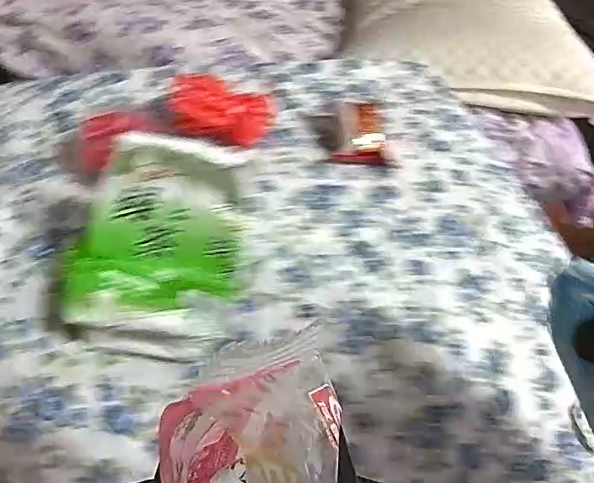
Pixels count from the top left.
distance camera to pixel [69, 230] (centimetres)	26.5
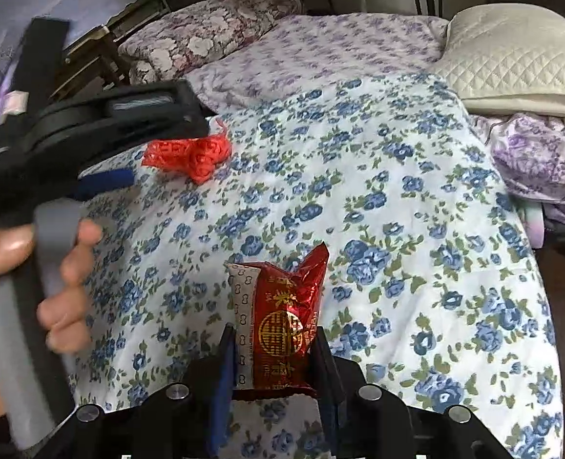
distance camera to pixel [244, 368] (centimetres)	10.3
